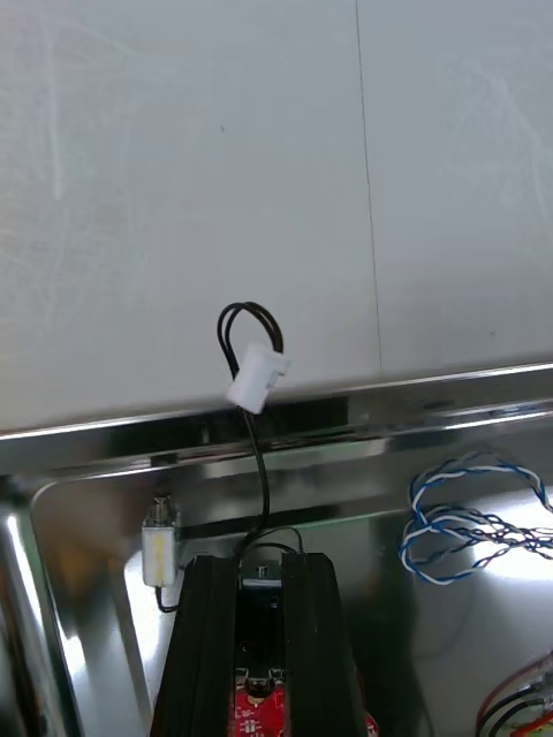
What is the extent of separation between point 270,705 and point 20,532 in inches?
4.26

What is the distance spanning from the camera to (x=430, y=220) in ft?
0.496

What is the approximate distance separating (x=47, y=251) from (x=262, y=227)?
0.226 ft

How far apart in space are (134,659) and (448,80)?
23.3cm

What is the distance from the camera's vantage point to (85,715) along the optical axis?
0.174 meters

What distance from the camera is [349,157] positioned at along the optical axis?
0.145 meters

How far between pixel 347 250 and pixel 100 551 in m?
0.137

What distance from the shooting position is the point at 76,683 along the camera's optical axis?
0.171m

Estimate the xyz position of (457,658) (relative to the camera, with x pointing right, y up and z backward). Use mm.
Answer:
(79, -124, -184)

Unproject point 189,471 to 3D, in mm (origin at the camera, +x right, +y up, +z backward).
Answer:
(-27, -40, -159)

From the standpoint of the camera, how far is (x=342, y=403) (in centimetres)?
12.9

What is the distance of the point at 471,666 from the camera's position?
0.609 feet

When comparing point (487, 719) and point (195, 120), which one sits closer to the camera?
point (195, 120)

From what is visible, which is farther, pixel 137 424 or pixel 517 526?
pixel 517 526

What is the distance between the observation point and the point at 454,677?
0.609ft

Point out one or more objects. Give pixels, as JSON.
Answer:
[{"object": "white connector", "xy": [257, 379]}, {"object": "black cable", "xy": [258, 456]}]

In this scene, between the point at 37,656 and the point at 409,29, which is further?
the point at 37,656

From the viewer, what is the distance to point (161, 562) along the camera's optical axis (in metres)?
0.152
